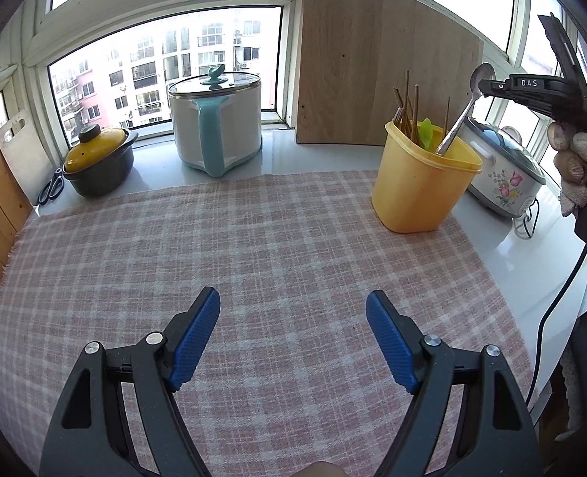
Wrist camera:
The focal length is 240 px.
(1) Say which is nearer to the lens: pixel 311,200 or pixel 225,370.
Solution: pixel 225,370
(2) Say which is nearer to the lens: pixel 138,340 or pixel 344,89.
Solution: pixel 138,340
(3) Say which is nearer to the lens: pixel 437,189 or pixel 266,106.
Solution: pixel 437,189
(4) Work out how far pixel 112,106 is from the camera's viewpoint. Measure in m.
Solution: 0.393
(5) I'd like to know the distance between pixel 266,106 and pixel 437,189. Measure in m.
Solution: 0.467
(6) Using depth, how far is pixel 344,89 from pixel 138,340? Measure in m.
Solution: 0.548
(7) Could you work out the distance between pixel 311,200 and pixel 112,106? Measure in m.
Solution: 0.568
